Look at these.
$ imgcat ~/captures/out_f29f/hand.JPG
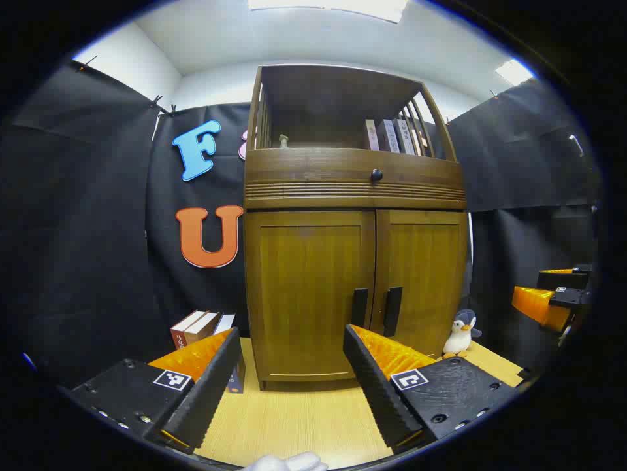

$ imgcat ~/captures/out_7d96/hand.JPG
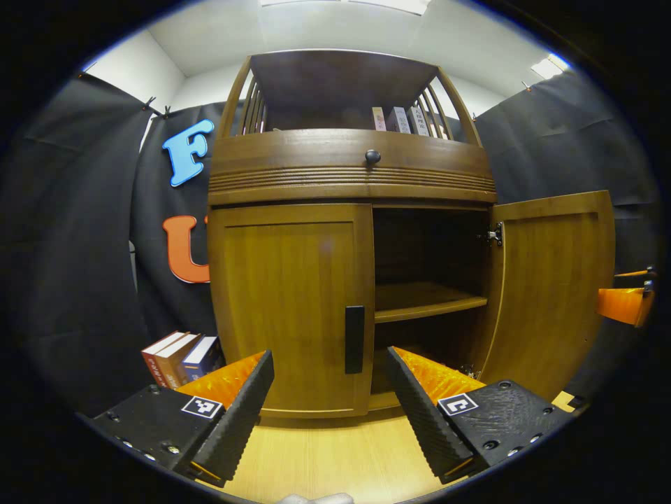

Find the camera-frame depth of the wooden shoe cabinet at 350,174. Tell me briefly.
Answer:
About 0.336 m.
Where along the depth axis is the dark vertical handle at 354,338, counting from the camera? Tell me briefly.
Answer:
Roughly 0.323 m.
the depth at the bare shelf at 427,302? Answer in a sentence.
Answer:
It's roughly 0.419 m from the lens.
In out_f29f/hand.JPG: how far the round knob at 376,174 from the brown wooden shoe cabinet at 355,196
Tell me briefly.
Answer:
About 0.071 m.
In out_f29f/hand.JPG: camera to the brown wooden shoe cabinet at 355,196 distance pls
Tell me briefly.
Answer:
Around 0.414 m.
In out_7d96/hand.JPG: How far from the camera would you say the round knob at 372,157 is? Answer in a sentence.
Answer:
The round knob at 372,157 sits about 0.322 m away.
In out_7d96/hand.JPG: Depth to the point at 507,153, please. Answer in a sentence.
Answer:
I'd estimate 0.747 m.
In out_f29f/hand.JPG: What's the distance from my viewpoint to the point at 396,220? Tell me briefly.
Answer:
Roughly 0.430 m.
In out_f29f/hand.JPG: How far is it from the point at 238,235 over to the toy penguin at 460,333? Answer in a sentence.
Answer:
I'd say 0.926 m.
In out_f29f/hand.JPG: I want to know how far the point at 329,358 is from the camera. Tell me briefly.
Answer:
Depth: 0.429 m.
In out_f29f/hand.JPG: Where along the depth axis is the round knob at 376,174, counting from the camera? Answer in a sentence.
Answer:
I'd say 0.409 m.
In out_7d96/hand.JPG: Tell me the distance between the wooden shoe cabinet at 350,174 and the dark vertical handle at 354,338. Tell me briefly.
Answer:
Estimated: 0.291 m.
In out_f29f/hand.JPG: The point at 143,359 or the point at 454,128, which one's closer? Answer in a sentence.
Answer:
The point at 143,359 is in front.
